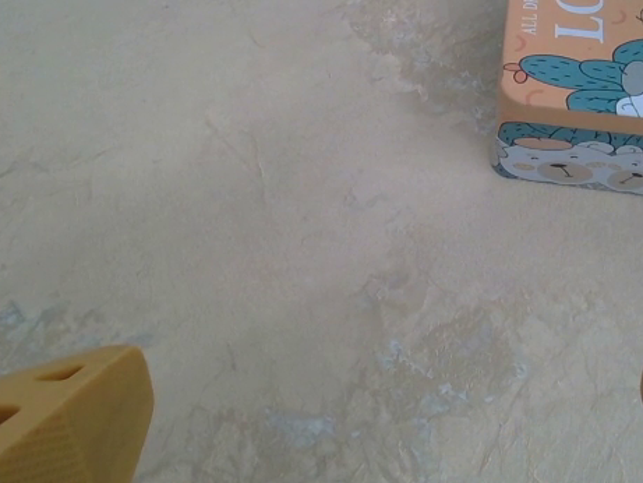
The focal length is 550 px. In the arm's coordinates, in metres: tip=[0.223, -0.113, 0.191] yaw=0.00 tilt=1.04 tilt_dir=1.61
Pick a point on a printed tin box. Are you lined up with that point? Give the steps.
Printed tin box: at (640, 84)
Spot straight below the gripper: (417, 458)
Offset right in the image ≈ 0.112 m
Offset up in the image ≈ 0.152 m
Image right, in the arm's axes = (cos(yaw), sin(yaw)) = (cos(0.00), sin(0.00)) = (1.000, 0.000)
Image up, in the arm's axes = (-sin(yaw), cos(yaw)) = (0.000, 1.000)
Move = offset right · image right + offset up · image up = 0.112 · (1.000, 0.000) + 0.152 · (0.000, 1.000) = (0.112, 0.152) m
New position = tip + move = (0.223, -0.113) + (0.112, 0.152) = (0.335, 0.039) m
Distance to move = √(0.112² + 0.152²) = 0.189 m
Lined up (within 0.02 m)? 0.189 ≥ 0.02, so no
